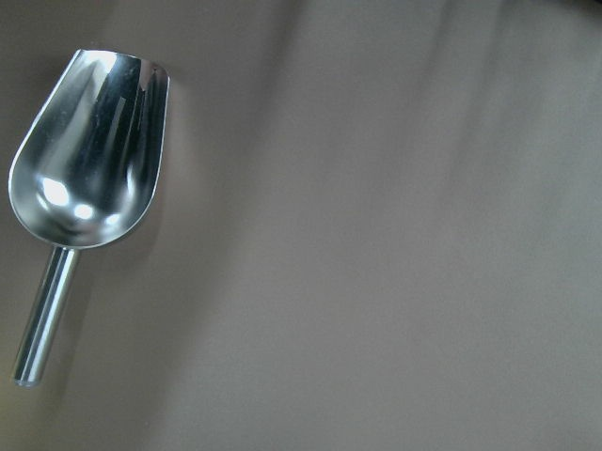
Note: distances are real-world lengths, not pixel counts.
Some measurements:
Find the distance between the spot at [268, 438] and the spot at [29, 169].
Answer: Around 25.9 cm.
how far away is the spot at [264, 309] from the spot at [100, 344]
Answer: Around 13.0 cm.
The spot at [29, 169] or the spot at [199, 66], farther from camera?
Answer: The spot at [199, 66].
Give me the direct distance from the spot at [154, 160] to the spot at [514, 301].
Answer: Around 28.7 cm.
